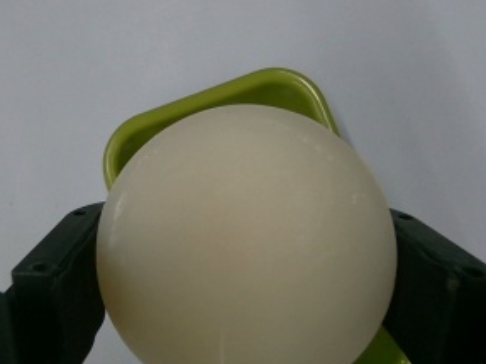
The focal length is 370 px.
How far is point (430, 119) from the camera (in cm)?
17.2
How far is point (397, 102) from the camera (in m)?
0.17
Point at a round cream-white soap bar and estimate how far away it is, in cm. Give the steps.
Location: (248, 251)
Endpoints: (97, 253), (395, 253)
Size in pixels = 395 - 97 = 298 px
Real size: about 6.4 cm
Depth = focal length * real size / size in pixels = 370 * 6.4 / 298 = 7.9 cm
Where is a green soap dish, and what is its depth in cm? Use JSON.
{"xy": [275, 87], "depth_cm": 14.6}
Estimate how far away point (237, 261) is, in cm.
7.3
